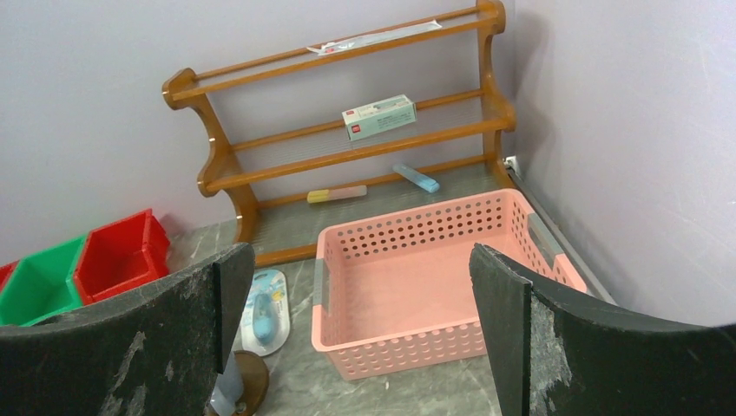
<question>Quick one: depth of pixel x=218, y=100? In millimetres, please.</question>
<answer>About 653 millimetres.</answer>
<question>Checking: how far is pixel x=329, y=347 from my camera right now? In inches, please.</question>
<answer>It's roughly 15.6 inches from the lens.</answer>
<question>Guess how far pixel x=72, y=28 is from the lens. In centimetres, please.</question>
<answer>The camera is 57.6 centimetres from pixel x=72, y=28.</answer>
